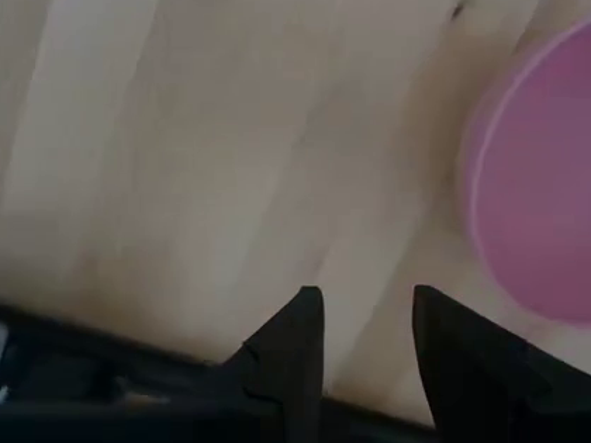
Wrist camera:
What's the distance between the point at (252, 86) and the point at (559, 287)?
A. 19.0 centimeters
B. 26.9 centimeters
A
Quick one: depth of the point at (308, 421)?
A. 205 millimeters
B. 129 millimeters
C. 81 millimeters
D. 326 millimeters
C
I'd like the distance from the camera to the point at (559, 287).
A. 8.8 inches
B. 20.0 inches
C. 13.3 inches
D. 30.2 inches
A
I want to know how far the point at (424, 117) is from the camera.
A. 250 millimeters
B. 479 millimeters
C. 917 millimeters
A
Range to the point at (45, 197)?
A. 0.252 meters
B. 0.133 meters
A
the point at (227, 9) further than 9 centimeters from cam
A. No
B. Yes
B
